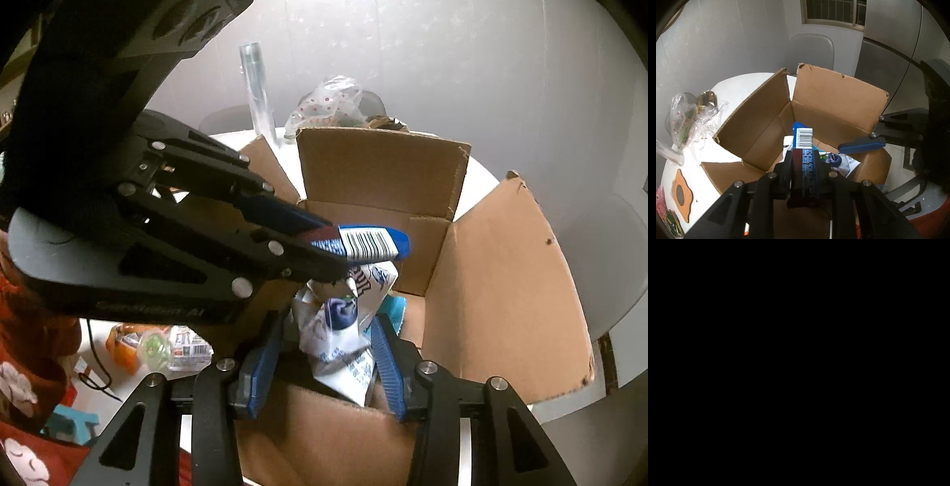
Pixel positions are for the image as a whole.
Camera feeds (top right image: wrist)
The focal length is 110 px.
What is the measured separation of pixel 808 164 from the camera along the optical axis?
0.11 m

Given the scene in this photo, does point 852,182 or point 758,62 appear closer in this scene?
point 852,182

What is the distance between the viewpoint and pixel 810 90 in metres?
0.18

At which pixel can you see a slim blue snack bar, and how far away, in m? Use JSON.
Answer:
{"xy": [804, 138], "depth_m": 0.129}

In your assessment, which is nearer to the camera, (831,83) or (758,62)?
(831,83)

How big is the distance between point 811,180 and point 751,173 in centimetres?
9.1

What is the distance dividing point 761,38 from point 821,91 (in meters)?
1.41

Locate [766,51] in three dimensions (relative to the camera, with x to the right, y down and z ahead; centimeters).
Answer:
(-48.0, -94.6, 119.4)

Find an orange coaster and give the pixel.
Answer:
[681, 193]

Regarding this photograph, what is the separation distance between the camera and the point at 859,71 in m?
0.79

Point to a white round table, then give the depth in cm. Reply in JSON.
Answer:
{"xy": [735, 82], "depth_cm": 47.0}

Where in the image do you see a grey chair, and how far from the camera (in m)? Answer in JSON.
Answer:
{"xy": [812, 49], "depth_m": 0.762}

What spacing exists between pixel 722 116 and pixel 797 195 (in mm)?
415

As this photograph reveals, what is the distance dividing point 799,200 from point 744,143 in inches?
4.06

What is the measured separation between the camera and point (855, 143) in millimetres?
123

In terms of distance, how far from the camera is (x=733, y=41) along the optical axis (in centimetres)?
73.3

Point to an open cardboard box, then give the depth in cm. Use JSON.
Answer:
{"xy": [831, 103], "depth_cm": 17.0}

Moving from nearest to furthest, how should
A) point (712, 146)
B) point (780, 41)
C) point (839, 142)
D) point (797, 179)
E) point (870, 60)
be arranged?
point (797, 179), point (839, 142), point (712, 146), point (870, 60), point (780, 41)

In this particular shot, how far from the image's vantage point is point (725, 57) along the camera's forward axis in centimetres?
75.0

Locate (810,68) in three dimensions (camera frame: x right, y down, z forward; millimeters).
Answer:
(12, -89, 163)

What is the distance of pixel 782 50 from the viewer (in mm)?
1465

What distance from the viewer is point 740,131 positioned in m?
0.12
